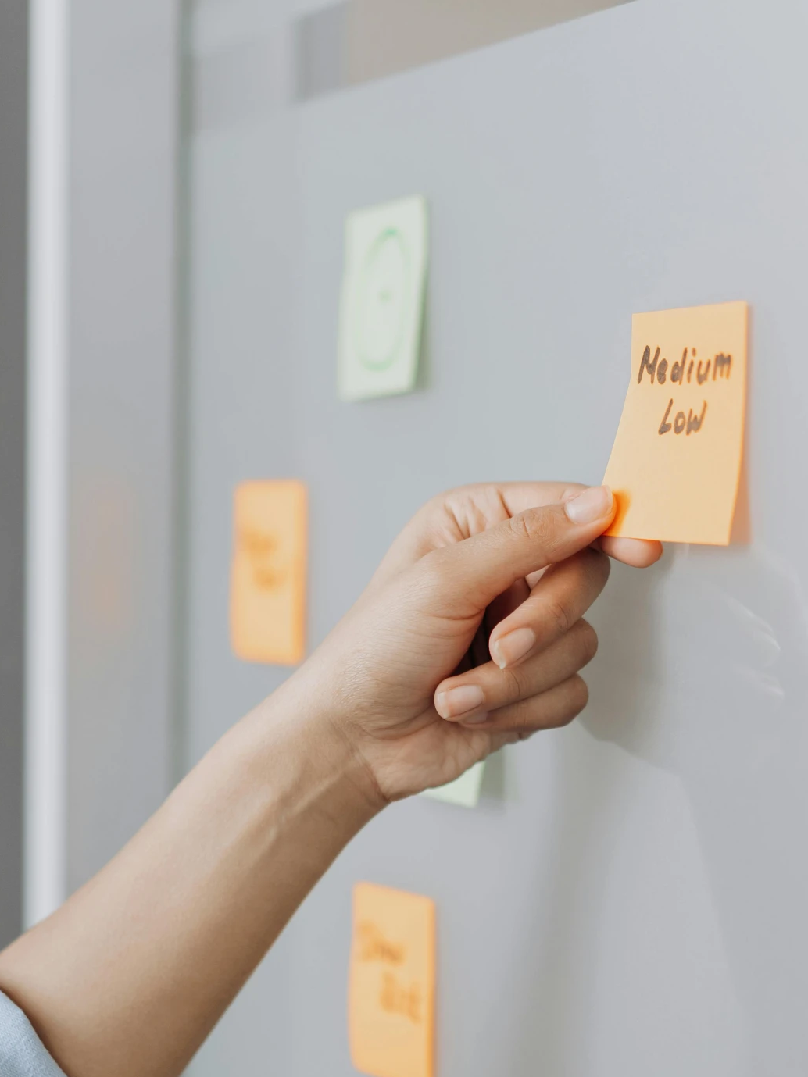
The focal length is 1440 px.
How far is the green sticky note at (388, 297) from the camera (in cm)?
73.4
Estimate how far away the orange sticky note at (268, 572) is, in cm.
84.4
